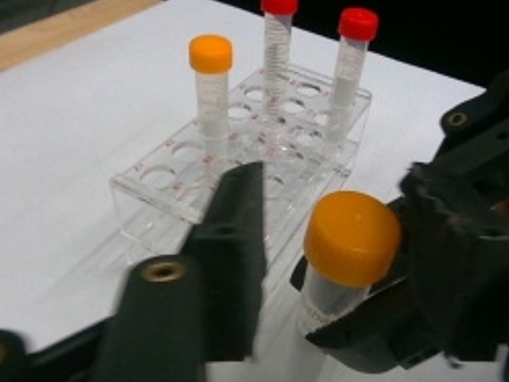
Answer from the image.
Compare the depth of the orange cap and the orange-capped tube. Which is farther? the orange-capped tube
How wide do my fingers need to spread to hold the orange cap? 21 mm
